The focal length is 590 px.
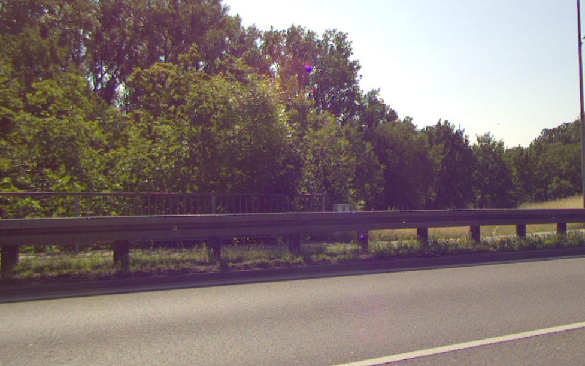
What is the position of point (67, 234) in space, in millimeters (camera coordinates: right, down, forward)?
(-2834, 624, 7773)

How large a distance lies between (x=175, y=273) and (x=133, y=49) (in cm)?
7054

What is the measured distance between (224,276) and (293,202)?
194 inches

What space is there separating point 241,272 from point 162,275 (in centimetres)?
106

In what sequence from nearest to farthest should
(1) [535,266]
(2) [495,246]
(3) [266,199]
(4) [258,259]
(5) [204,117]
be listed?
(4) [258,259]
(1) [535,266]
(2) [495,246]
(5) [204,117]
(3) [266,199]

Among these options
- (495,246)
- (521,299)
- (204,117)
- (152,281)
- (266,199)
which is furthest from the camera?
(266,199)

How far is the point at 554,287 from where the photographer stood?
316 inches

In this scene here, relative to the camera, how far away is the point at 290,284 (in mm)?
7832

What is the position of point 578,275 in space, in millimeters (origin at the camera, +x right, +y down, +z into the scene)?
(4523, 1416, 8973)

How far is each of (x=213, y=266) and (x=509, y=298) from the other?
13.1ft

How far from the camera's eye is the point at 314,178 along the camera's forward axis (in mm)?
14039

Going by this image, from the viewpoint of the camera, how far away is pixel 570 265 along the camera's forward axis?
984 centimetres

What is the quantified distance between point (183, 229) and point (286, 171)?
15.0 ft

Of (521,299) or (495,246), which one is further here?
(495,246)

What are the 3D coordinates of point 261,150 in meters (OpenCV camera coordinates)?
(-0.66, -0.67, 12.84)

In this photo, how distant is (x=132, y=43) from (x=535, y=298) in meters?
61.7

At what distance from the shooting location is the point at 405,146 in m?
72.8

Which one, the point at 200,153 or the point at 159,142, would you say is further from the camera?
the point at 159,142

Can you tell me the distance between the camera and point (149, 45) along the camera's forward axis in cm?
7772

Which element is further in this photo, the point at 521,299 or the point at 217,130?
the point at 217,130

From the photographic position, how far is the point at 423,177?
255 feet

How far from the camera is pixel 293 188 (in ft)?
41.5

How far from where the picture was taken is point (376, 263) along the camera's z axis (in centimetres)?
933
